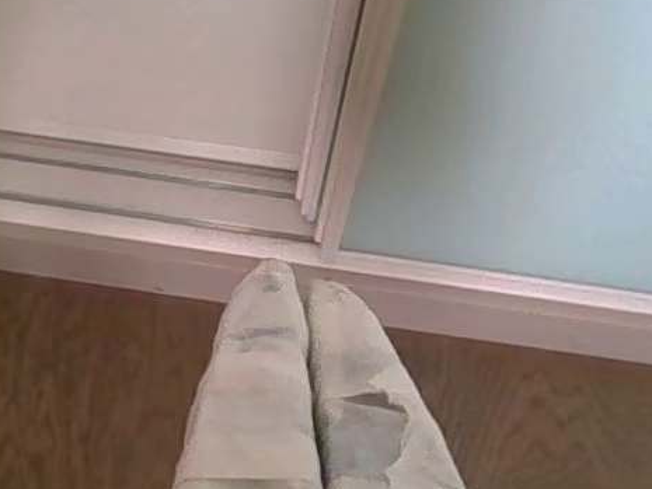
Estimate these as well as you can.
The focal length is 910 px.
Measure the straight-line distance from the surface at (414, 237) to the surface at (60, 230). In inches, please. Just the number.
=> 10.7
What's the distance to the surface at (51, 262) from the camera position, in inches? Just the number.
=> 28.5
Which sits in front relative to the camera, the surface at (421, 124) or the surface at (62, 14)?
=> surface at (421, 124)
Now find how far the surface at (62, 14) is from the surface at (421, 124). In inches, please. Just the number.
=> 15.0
